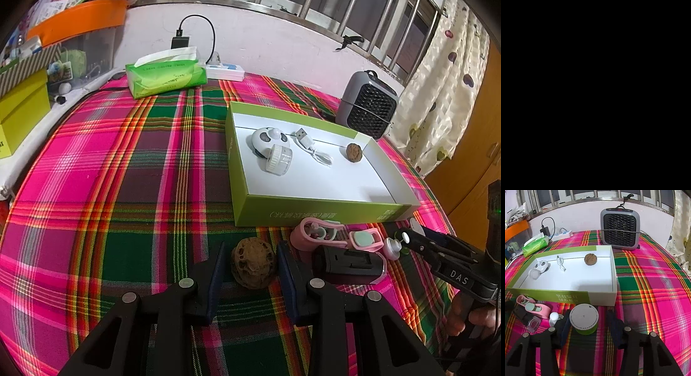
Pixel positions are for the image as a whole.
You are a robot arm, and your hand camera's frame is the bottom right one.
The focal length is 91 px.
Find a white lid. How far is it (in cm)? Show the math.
Position in the image: (584, 318)
Opposite edges: (569, 317), (598, 317)
Span in the image = 598 − 569 = 29 px
Actual span ≈ 3.3 cm
Depth = focal length × actual span / span in the image = 91 × 3.3 / 29 = 10.4 cm
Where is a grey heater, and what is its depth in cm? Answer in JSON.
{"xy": [620, 229], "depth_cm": 20.2}
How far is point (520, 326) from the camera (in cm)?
12.8
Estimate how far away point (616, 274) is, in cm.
18.3
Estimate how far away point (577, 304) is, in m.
0.147
